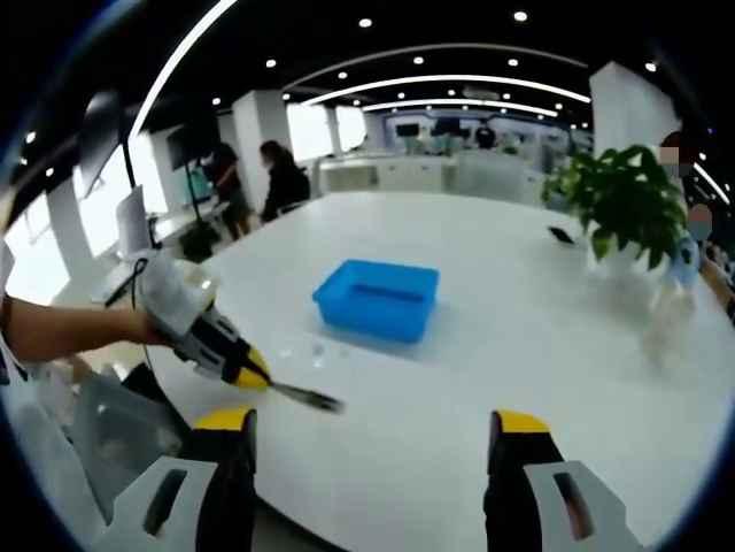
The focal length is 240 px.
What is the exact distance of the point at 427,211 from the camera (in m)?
0.82

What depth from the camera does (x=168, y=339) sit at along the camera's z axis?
19.1 centimetres

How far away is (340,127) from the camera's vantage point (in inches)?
190.32

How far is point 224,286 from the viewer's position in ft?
1.76

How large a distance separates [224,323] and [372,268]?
10.49 inches

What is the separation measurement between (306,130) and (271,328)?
18.100ft

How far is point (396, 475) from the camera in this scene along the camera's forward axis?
0.623 ft

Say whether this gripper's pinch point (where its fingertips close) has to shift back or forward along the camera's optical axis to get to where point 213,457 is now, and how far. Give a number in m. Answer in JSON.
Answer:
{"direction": "back", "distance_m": 0.066}

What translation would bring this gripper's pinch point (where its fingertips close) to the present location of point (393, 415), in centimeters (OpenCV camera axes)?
(2.1, 7.5, 12.3)

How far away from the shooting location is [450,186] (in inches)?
103.55

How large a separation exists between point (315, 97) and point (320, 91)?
315 millimetres

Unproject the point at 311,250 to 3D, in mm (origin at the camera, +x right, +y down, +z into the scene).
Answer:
(-160, -118, 640)

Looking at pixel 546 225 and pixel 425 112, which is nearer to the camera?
pixel 546 225

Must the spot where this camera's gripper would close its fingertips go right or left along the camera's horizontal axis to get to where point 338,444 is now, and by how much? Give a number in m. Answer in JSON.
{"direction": "left", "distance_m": 0.039}

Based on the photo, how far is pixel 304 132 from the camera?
4351mm

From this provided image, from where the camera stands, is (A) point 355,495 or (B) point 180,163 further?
(B) point 180,163

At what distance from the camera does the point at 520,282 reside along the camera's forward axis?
1.388ft

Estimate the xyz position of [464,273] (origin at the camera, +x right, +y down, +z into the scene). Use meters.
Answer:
(0.189, -0.041, 0.468)

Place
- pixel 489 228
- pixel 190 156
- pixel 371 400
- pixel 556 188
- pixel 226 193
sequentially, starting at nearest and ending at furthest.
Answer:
1. pixel 371 400
2. pixel 556 188
3. pixel 489 228
4. pixel 190 156
5. pixel 226 193

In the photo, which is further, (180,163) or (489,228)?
(180,163)

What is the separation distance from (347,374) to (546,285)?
41.8 centimetres

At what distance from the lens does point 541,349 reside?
28.7 centimetres

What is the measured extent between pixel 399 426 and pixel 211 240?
2491 millimetres

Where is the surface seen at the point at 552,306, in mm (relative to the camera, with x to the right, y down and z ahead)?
(331, 23, 354)

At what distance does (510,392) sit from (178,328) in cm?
37.4

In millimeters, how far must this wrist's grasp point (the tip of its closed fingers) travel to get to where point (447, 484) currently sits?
149

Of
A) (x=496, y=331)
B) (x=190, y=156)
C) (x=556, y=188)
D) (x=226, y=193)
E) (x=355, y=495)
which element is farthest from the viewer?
(x=226, y=193)
